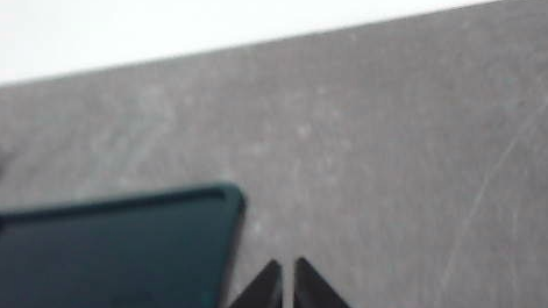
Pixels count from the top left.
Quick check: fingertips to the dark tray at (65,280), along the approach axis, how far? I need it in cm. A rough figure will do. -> Approx. 20 cm.
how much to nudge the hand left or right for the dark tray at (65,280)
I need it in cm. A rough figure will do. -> 15 cm left.
